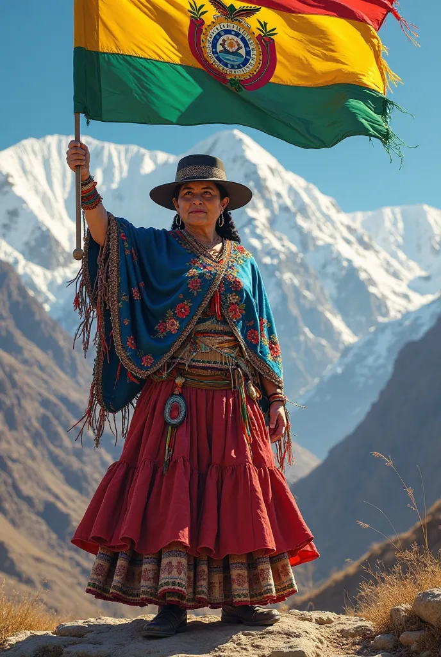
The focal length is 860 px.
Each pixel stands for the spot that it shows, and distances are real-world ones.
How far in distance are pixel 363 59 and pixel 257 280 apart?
1787 mm

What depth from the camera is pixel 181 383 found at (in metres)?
4.81

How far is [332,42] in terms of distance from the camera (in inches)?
230

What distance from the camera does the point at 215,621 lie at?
16.2 ft

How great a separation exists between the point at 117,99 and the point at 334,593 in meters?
34.3

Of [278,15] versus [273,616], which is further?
[278,15]

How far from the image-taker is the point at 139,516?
4.44 m

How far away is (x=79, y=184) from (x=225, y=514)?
1935 millimetres

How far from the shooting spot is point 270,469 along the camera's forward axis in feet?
15.8

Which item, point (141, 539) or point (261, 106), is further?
point (261, 106)

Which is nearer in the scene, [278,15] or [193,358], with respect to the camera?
[193,358]

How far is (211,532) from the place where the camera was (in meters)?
4.43

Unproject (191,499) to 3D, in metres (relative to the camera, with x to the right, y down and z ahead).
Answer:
(-0.15, 0.90, 4.55)

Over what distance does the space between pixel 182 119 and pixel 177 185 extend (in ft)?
1.57

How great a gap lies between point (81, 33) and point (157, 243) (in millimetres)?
1366

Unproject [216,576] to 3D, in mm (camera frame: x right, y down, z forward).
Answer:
(-18, 1293, 4508)

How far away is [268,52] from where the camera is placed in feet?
18.7

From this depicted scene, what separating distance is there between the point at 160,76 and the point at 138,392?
1954 mm

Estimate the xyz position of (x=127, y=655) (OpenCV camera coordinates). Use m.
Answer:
(-0.46, 1.62, 4.27)

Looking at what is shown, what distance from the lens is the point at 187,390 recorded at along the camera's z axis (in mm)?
4844

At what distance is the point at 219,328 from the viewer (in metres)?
4.98
